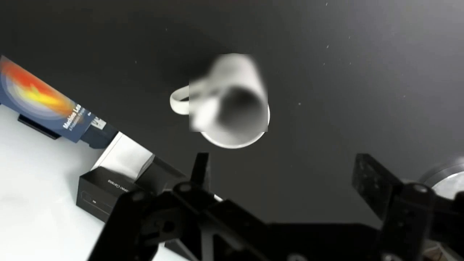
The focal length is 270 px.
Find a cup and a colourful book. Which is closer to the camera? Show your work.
Cup: pixel (232, 143), depth ≈ 33.0 cm
Colourful book: pixel (43, 98), depth ≈ 68.4 cm
Comparison: 33.0 < 68.4
Closer: cup
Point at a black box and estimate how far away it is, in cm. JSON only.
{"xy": [105, 188], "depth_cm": 70.8}
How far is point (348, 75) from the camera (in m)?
0.405
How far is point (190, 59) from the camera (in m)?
0.394
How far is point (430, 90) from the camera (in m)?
0.419
